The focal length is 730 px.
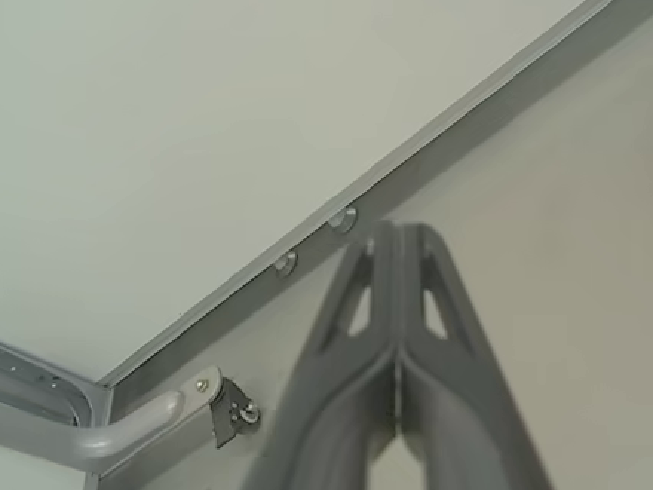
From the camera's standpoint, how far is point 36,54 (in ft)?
2.16

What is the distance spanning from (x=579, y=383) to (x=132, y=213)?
48.7 centimetres

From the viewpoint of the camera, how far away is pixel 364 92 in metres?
0.72

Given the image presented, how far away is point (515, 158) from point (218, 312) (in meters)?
0.48

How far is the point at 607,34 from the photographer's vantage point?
74.0 cm

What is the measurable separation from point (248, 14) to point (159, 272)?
343mm

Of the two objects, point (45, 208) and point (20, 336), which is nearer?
point (45, 208)

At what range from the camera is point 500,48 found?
2.299ft

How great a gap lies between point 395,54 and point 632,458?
409 mm

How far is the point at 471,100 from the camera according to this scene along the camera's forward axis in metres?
0.74

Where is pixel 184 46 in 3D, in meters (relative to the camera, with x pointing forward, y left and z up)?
(0.668, 0.130, 0.183)

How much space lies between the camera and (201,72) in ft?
2.25

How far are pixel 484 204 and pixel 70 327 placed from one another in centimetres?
52.0

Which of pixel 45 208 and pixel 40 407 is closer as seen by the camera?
pixel 45 208

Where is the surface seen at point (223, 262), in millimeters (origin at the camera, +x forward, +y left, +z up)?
(865, 119, -19)

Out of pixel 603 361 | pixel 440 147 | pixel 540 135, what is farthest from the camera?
pixel 440 147

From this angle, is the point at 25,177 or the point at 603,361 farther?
the point at 25,177

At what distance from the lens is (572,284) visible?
627 mm

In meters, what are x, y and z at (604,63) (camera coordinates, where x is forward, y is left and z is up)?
(0.723, -0.288, 0.187)

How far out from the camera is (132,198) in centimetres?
78.5

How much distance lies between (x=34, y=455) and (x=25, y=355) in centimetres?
14.4

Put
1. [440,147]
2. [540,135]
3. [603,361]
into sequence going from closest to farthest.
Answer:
1. [603,361]
2. [540,135]
3. [440,147]

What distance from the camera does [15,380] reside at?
93.1 centimetres
